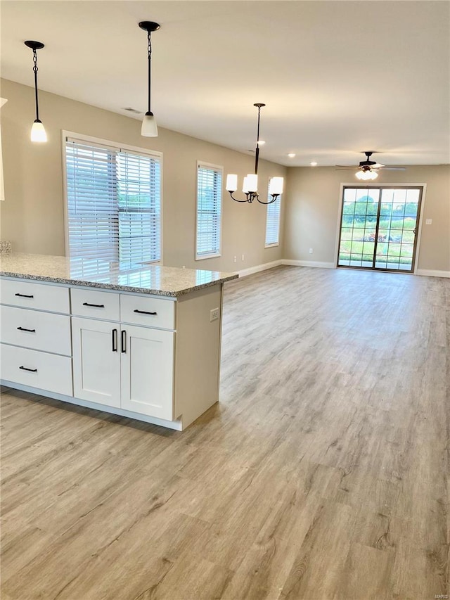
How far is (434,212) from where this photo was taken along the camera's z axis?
9.59 m

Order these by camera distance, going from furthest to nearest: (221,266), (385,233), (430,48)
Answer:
1. (385,233)
2. (221,266)
3. (430,48)

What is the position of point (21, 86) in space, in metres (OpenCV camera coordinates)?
(-1.90, -1.98, 3.95)

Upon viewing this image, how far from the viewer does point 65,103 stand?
14.6ft

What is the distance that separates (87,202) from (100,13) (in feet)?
8.45

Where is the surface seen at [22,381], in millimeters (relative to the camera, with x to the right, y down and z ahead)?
(-1529, 615, 3197)

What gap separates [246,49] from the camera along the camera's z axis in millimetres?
2939

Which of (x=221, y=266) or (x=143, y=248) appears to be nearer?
(x=143, y=248)

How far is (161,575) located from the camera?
1.67m

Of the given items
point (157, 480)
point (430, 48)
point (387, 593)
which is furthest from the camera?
point (430, 48)

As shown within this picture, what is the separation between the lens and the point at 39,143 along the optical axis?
13.7ft

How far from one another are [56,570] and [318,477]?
4.46 feet

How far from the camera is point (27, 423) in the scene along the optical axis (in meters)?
2.80

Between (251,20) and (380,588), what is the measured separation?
291 centimetres

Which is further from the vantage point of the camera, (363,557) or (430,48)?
(430,48)

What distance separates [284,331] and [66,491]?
11.1ft

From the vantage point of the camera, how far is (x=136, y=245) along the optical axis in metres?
5.73

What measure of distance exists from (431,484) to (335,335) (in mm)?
2824

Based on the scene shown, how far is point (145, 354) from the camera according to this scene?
2678mm

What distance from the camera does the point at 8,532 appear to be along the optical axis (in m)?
1.85

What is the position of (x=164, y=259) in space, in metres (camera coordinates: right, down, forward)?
(-0.91, -0.60, 6.33)

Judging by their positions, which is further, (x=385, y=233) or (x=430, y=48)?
(x=385, y=233)

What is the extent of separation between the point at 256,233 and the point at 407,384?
20.7 feet
